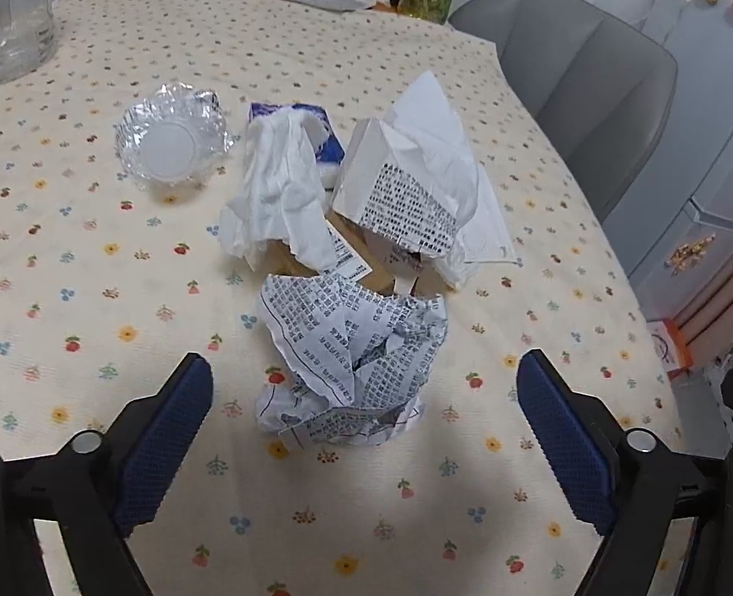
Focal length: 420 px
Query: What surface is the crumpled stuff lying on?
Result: It's on a table covered with a cream cloth with a small flower and fruit print.
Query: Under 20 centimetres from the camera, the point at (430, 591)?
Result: Yes.
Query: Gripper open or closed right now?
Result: Open, jaws wide apart
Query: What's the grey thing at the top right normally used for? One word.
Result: Sitting
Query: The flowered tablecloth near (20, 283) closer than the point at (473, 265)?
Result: Yes.
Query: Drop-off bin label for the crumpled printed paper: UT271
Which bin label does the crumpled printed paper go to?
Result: It goes to the bin labelled UT271.
